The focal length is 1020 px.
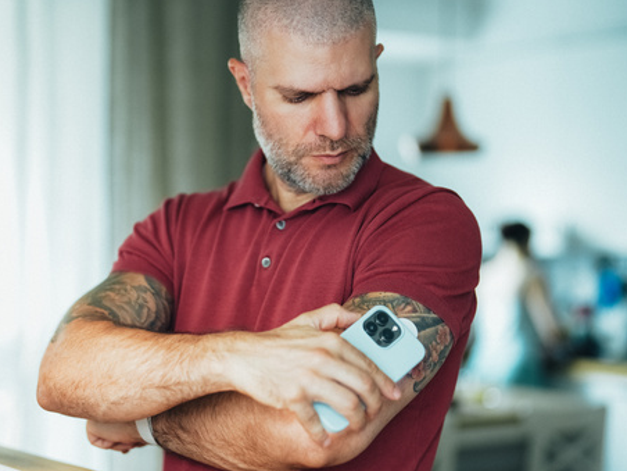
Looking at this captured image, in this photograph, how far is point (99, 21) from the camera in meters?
3.12

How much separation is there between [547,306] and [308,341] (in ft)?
15.8

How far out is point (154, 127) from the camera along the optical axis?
125 inches

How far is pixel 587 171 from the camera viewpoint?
5632 mm

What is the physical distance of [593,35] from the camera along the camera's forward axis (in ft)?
18.4

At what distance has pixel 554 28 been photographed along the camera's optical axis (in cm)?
586

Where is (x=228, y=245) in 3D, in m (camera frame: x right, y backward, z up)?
(-0.14, -1.63, -0.02)

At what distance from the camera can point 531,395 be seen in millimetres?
4945

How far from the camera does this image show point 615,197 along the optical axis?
5.51m

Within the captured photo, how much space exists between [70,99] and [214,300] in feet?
5.46

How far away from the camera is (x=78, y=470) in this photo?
1438mm

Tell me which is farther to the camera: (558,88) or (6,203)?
(558,88)

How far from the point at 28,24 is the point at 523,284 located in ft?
11.3

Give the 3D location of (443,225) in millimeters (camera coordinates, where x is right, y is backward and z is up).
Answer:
(177, -1410, 13)

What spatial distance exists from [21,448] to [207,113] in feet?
3.89

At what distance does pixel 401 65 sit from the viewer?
6.92m

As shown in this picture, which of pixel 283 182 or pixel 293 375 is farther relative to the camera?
pixel 283 182

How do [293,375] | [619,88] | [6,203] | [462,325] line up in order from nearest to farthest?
1. [293,375]
2. [462,325]
3. [6,203]
4. [619,88]

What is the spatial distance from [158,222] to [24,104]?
1.44m

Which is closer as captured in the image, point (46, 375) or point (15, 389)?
point (46, 375)

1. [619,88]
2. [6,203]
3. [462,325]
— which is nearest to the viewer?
[462,325]

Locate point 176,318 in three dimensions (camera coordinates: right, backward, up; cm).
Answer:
(-23, -167, -14)

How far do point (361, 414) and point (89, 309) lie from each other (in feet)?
1.78
